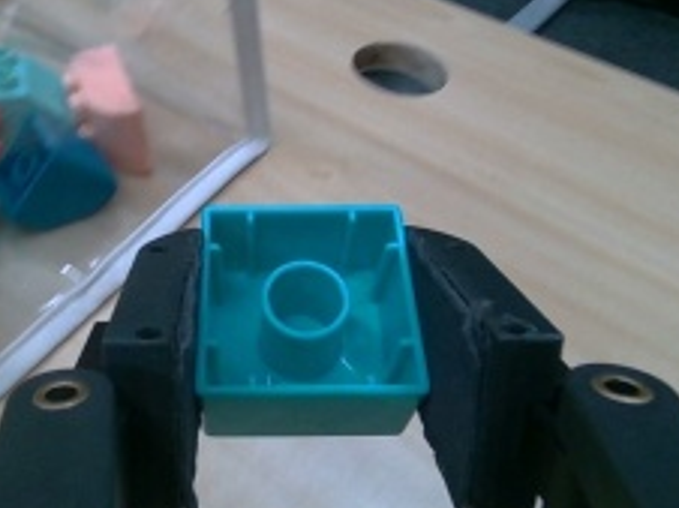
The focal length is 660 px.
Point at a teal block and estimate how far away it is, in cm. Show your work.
Position in the image: (307, 338)
Edge pixels: (312, 208), (312, 434)
Span in the image = 434 - 208 = 226 px
Physical span ~ 3.2 cm
Depth = focal length * physical span / span in the image = 660 * 3.2 / 226 = 9.3 cm
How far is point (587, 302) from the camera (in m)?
0.243
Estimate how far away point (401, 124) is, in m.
0.308
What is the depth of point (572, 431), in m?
0.064
